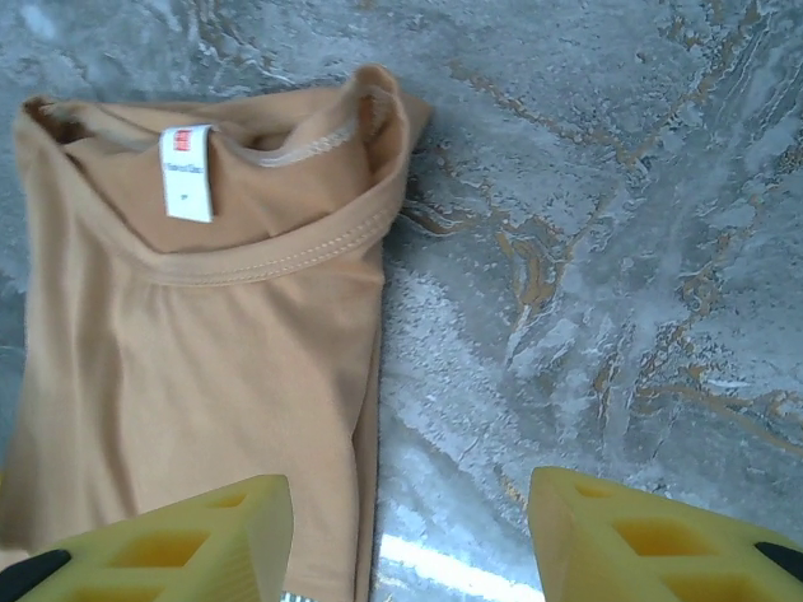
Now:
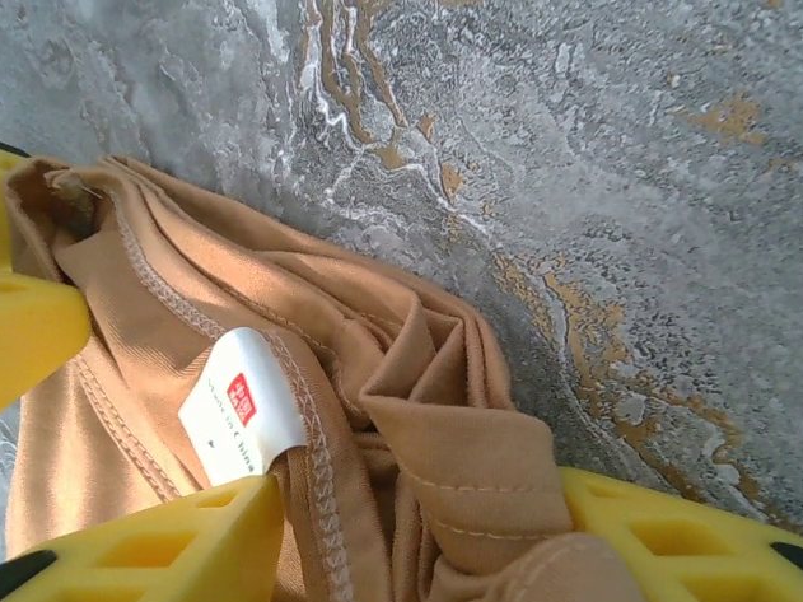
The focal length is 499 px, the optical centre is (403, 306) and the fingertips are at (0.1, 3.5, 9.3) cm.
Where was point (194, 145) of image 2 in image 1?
[130, 89]
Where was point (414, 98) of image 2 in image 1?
[245, 30]
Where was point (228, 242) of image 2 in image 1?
[158, 110]
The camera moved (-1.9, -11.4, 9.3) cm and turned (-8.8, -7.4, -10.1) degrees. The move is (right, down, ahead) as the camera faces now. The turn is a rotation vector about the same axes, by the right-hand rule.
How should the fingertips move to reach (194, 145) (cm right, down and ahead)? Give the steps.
Match in image 1: (130, 89)
Lens distortion: small
With the camera's turn undone = (130, 89) rotated by (8.8, 7.4, 10.1) degrees = (238, -35)
Parallax in y = -35 - 145 = -180 px
Pixels from centre = -35 - 306 = -341 px
Depth = (focal length × move down - pixels from centre × move ahead) / parallax = (499 × (-11.4) - (-341) × 9.3) / (-180) = (-5688.6 - (-3171.3)) / (-180) = -2517.3 / (-180) = 14.0 cm
Right of the camera = (x - centre x) × depth / focal length = (194 - 403) × 14.0 / 499 = -5.9 cm
Down from the camera = (y - centre y) × depth / focal length = (145 - 306) × 14.0 / 499 = -4.5 cm
Offset = (right, down, depth) - fingertips = (-5.9, -4.5, 14.0) - (0.1, 3.5, 9.3) = (-6.0, -8.0, 4.7) cm
Is that point where the fingertips would close? no
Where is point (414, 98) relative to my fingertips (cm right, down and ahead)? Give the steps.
Match in image 1: (245, 30)
Lens distortion: small
With the camera's turn undone = (245, 30) rotated by (8.8, 7.4, 10.1) degrees = (361, -91)
Parallax in y = -91 - 98 = -189 px
Pixels from centre = -91 - 306 = -397 px
Depth = (focal length × move down - pixels from centre × move ahead) / parallax = (499 × (-11.4) - (-397) × 9.3) / (-189) = (-5688.6 - (-3692.1)) / (-189) = -1996.5 / (-189) = 10.6 cm
Right of the camera = (x - centre x) × depth / focal length = (414 - 403) × 10.6 / 499 = 0.2 cm
Down from the camera = (y - centre y) × depth / focal length = (98 - 306) × 10.6 / 499 = -4.4 cm
Offset = (right, down, depth) - fingertips = (0.2, -4.4, 10.6) - (0.1, 3.5, 9.3) = (0.1, -7.9, 1.3) cm
Is that point where the fingertips would close? no
